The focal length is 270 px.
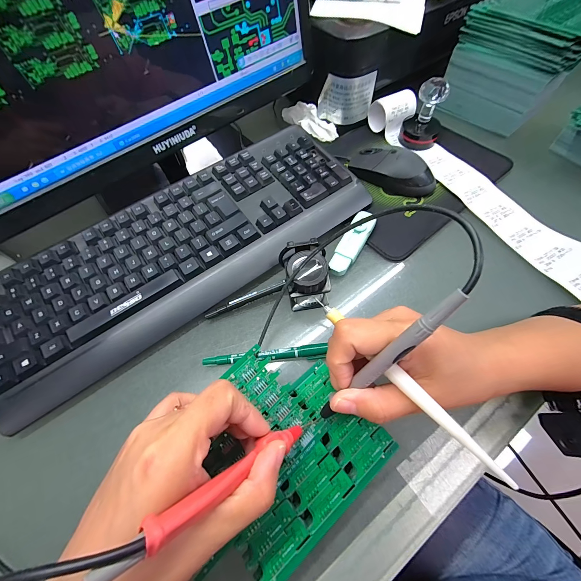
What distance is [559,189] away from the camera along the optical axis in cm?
36.3

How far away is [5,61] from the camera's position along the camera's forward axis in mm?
211

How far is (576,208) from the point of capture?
1.149 feet

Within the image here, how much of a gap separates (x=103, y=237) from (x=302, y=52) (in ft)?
1.114

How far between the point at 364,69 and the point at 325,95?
5.8 centimetres

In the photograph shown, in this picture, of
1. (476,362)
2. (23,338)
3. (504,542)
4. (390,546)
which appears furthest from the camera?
(504,542)

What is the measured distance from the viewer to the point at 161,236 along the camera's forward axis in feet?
0.960

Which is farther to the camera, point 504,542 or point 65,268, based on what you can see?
point 504,542

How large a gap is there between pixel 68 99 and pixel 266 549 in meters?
0.655

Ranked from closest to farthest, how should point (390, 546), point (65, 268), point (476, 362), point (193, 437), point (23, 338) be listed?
1. point (193, 437)
2. point (476, 362)
3. point (390, 546)
4. point (23, 338)
5. point (65, 268)

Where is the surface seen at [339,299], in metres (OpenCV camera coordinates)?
(0.052, 0.010, 0.288)

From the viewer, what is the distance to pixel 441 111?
16.84 inches

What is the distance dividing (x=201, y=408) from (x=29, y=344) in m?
0.218

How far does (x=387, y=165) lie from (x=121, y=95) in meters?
0.484

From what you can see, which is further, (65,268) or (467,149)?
(467,149)

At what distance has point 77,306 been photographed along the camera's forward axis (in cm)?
26.2

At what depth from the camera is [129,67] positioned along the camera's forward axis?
461 millimetres

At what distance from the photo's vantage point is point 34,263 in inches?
10.97

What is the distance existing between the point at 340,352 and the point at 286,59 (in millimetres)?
378

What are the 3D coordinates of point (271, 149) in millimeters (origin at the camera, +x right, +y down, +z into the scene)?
(-24, -184, 350)

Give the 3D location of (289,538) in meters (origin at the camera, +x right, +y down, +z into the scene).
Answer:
(-0.001, 0.168, 0.182)

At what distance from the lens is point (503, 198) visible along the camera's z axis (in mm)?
337

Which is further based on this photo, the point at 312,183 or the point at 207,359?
the point at 312,183
